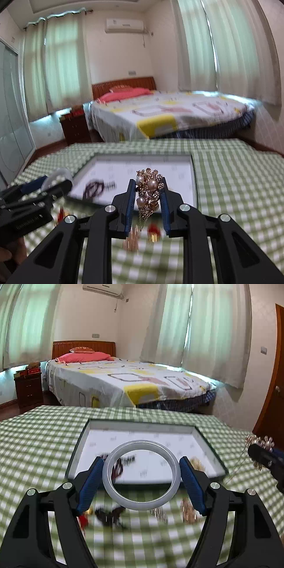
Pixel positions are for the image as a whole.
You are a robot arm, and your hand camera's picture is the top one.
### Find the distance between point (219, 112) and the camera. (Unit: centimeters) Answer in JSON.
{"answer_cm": 91.9}

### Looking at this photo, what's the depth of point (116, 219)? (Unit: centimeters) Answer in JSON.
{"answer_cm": 6.7}

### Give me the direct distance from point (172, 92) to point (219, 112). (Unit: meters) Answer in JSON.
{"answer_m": 1.505}

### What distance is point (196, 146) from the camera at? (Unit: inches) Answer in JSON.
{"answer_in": 20.5}

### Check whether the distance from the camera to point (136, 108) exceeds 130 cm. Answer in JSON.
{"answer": false}

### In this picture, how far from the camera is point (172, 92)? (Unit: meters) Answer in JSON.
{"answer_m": 2.267}

